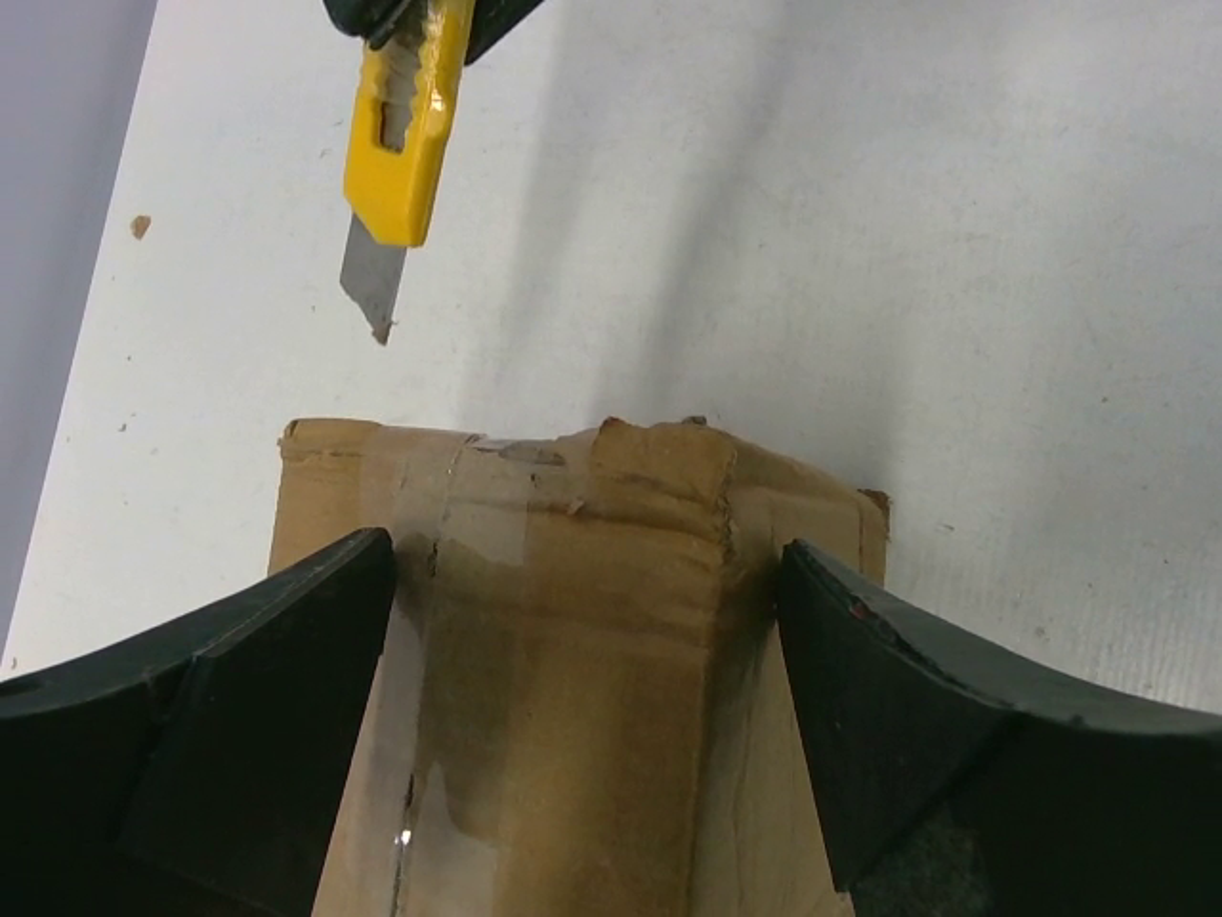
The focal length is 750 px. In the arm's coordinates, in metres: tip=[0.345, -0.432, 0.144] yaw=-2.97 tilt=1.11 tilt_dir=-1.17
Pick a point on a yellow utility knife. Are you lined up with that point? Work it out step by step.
Yellow utility knife: at (405, 134)
Where the gripper would land, going straight down: (581, 553)
Error right in the image ≈ -0.022 m
Error up in the image ≈ 0.077 m
Image right, in the arm's axes = (cos(yaw), sin(yaw)) = (cos(-2.97), sin(-2.97)) = (-0.985, -0.171)
Image up, in the arm's axes = (-sin(yaw), cos(yaw)) = (0.171, -0.985)
Move = error right × image right + error up × image up = -0.022 × (-0.985, -0.171) + 0.077 × (0.171, -0.985) = (0.035, -0.072) m
New position = tip + move = (0.345, -0.432) + (0.035, -0.072) = (0.380, -0.504) m
Length of the move = √(0.035² + (-0.072)²) = 0.080 m
Lined up (within 0.02 m)? 0.080 ≥ 0.02, so no
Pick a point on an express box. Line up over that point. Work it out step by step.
Express box: at (573, 707)
Where the gripper would land, going straight down: (581, 553)
Error right in the image ≈ 0.008 m
Error up in the image ≈ -0.027 m
Image right, in the arm's axes = (cos(yaw), sin(yaw)) = (cos(-2.97), sin(-2.97)) = (-0.985, -0.171)
Image up, in the arm's axes = (-sin(yaw), cos(yaw)) = (0.171, -0.985)
Move = error right × image right + error up × image up = 0.008 × (-0.985, -0.171) + (-0.027) × (0.171, -0.985) = (-0.012, 0.025) m
New position = tip + move = (0.345, -0.432) + (-0.012, 0.025) = (0.333, -0.407) m
Length of the move = √((-0.012)² + 0.025²) = 0.028 m
Lined up before the move (within 0.02 m)? 0.028 ≥ 0.02, so no
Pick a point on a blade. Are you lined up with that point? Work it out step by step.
Blade: at (369, 287)
Where the gripper would land, going straight down: (581, 553)
Error right in the image ≈ -0.042 m
Error up in the image ≈ 0.055 m
Image right, in the arm's axes = (cos(yaw), sin(yaw)) = (cos(-2.97), sin(-2.97)) = (-0.985, -0.171)
Image up, in the arm's axes = (-sin(yaw), cos(yaw)) = (0.171, -0.985)
Move = error right × image right + error up × image up = -0.042 × (-0.985, -0.171) + 0.055 × (0.171, -0.985) = (0.051, -0.047) m
New position = tip + move = (0.345, -0.432) + (0.051, -0.047) = (0.396, -0.479) m
Length of the move = √(0.051² + (-0.047)²) = 0.069 m
Lined up (within 0.02 m)? 0.069 ≥ 0.02, so no
